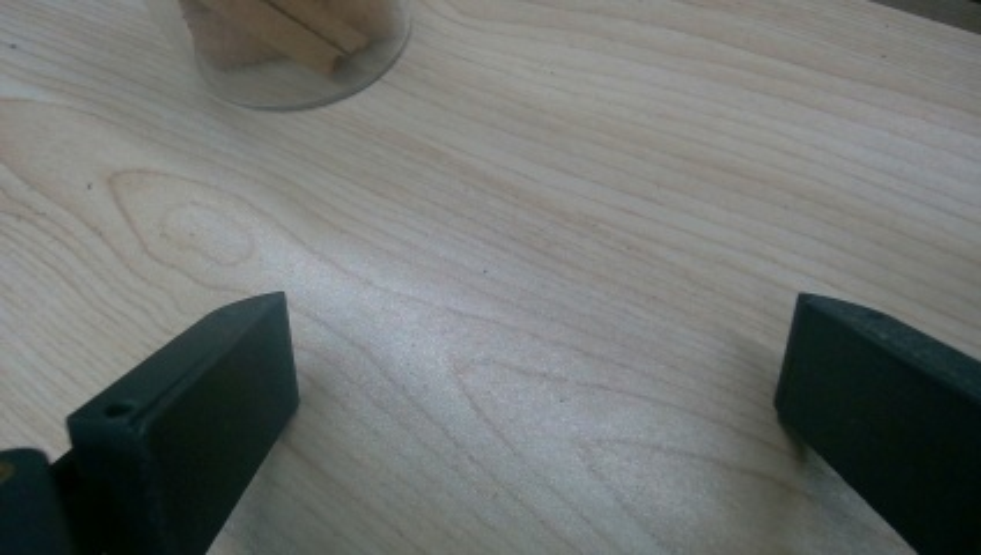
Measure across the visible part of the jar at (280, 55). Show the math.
Actual size ≈ 6.1 cm
Endpoints: (188, 55), (396, 55)
Apparent size = 396 - 188 = 208 px
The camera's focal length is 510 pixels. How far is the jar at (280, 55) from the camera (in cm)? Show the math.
Depth = focal length * actual size / apparent size = 510 * 6.1 / 208 = 15.0 cm
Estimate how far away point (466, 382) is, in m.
0.116
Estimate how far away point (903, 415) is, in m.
0.066
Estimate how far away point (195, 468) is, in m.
0.062
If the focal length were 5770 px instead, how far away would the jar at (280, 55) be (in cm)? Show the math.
Depth = focal length * actual size / apparent size = 5770 * 6.1 / 208 = 169.2 cm
